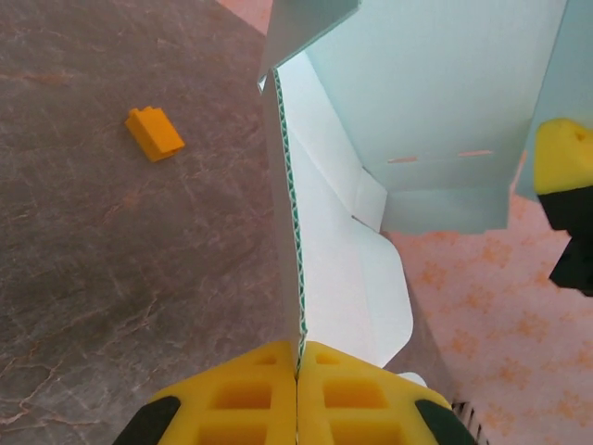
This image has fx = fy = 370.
### Would at least one of these be false in the camera view: 'the little orange block at (149, 125) is right of the gripper', 'the gripper is left of the little orange block at (149, 125)'?
yes

### Does the right half of the photo contain less or more of the little orange block at (149, 125) than the left half?
less

